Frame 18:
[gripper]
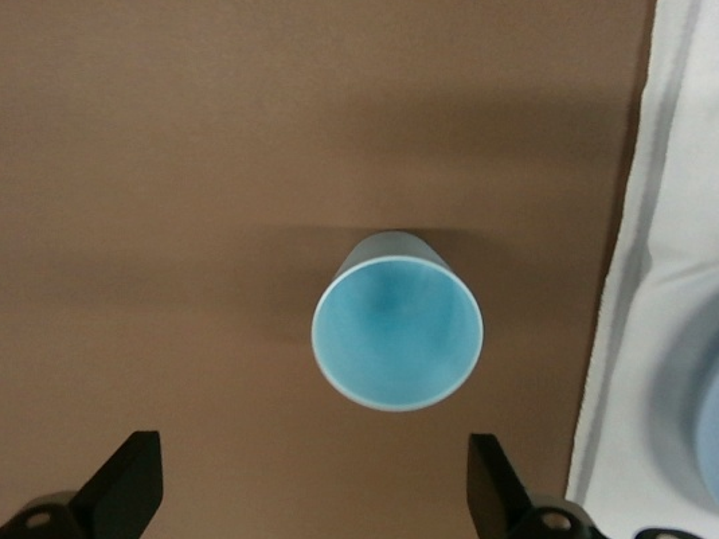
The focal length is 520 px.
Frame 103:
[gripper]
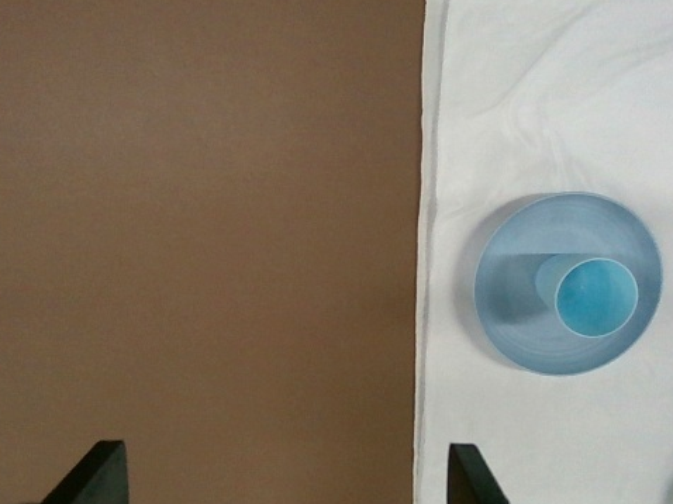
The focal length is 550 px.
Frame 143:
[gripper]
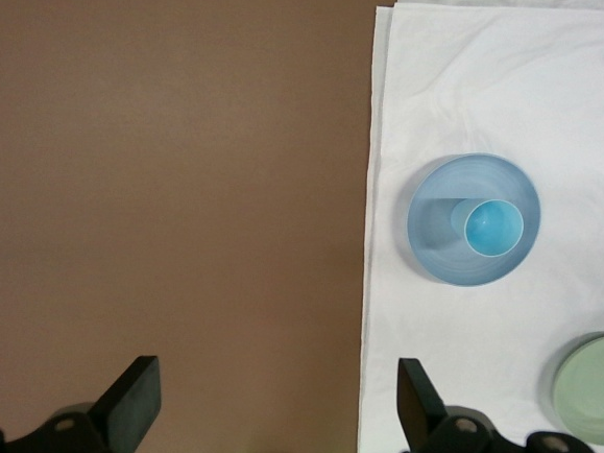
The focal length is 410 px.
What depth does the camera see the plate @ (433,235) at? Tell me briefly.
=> Close to 60.5 cm.
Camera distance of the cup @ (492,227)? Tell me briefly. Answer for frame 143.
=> 56.3 cm.
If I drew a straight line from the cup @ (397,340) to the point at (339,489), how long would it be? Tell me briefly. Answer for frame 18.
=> ~13.1 cm
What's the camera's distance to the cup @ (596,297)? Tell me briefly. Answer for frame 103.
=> Estimated at 54.7 cm.
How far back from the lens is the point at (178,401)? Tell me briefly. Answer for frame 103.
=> About 61.6 cm from the camera.
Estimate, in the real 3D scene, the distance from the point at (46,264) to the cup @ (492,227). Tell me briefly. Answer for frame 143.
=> Approximately 66.9 cm.
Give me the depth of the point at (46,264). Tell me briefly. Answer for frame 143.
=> About 62.3 cm from the camera.
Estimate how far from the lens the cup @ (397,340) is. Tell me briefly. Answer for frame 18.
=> Depth: 29.8 cm.
